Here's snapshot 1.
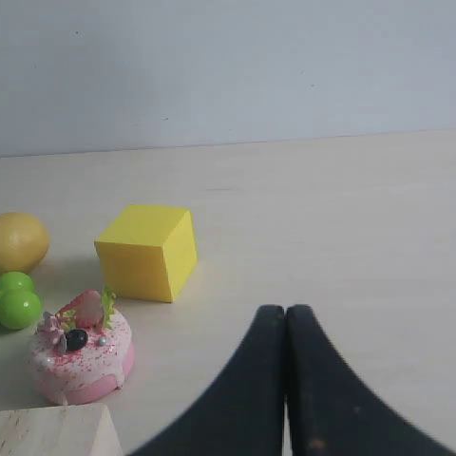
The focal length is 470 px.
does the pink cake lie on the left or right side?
Left.
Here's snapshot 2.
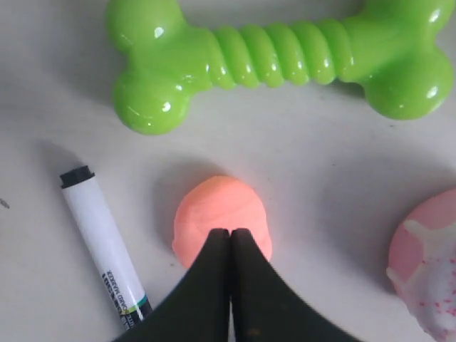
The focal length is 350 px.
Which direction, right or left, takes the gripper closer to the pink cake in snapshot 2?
Right.
